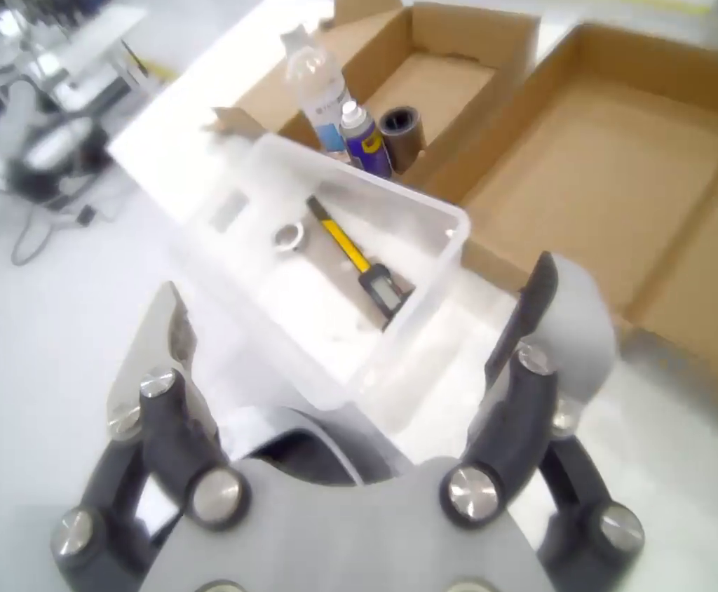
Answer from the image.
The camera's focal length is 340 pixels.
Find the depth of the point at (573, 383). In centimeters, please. 8.4 centimeters
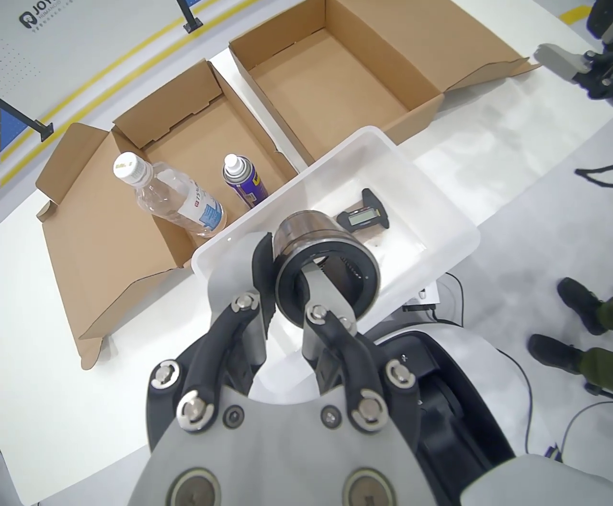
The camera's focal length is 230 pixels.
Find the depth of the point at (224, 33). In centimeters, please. 164.1 centimeters
